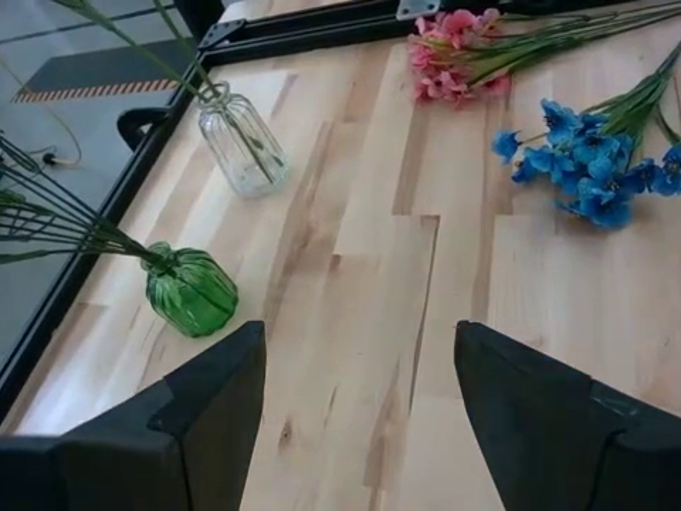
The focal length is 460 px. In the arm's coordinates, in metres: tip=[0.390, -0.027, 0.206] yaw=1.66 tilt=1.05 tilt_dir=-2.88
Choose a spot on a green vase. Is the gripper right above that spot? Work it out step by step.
Green vase: at (192, 291)
Going straight down, the gripper lands at: (439, 509)
Offset right in the image ≈ -0.166 m
Offset up in the image ≈ 0.154 m
Image right, in the arm's axes = (cos(yaw), sin(yaw)) = (cos(1.66), sin(1.66)) = (-0.089, 0.996)
Image up, in the arm's axes = (-sin(yaw), cos(yaw)) = (-0.996, -0.089)
Move = offset right · image right + offset up · image up = -0.166 · (-0.089, 0.996) + 0.154 · (-0.996, -0.089) = (-0.139, -0.179) m
Target = tip + move = (0.390, -0.027) + (-0.139, -0.179) = (0.251, -0.206) m
Distance to move = √((-0.139)² + (-0.179)²) = 0.227 m
Lined up (within 0.02 m)? 0.227 ≥ 0.02, so no
